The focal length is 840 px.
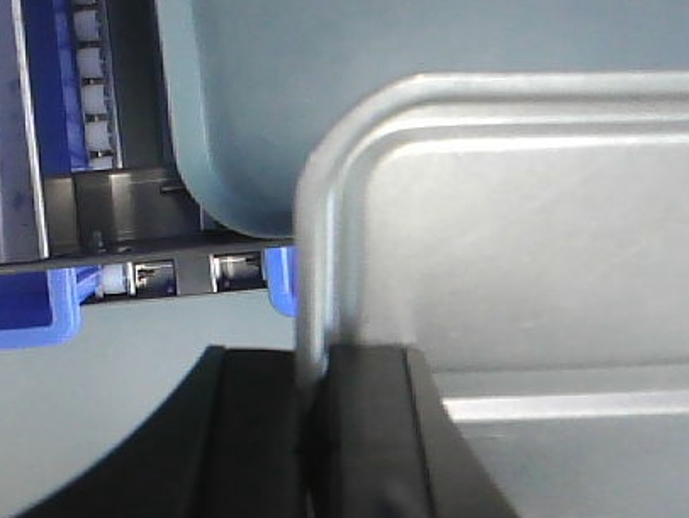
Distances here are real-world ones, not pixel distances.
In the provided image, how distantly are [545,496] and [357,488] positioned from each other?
3.38 inches

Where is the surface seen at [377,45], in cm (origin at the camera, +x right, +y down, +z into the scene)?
(1.2, -7.8, 30.4)

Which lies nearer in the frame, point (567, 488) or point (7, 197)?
point (567, 488)

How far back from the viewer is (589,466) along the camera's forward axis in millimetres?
156

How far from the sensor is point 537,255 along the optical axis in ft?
0.450

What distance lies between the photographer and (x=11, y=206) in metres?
0.275

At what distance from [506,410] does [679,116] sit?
2.16 inches

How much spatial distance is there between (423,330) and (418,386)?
1.11 inches

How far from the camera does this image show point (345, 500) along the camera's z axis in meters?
0.082

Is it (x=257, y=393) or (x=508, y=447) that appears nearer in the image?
(x=257, y=393)

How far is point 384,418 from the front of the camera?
0.323 feet

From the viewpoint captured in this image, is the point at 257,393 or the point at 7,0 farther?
the point at 7,0

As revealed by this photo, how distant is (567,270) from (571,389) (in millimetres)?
22

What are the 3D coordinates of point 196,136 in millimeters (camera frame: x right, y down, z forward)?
(-49, -40, 272)

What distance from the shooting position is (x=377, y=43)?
30.4cm

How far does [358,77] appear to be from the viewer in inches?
11.93

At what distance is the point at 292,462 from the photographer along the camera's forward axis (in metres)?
0.091

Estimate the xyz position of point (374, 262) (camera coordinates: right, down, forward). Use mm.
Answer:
(5, 0, 129)

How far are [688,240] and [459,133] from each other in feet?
0.146

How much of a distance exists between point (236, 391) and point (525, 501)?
78 mm

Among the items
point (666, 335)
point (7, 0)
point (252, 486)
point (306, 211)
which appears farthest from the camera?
point (7, 0)

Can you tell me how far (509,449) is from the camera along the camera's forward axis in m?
0.150

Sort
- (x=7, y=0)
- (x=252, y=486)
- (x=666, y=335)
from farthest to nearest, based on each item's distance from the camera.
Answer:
(x=7, y=0), (x=666, y=335), (x=252, y=486)
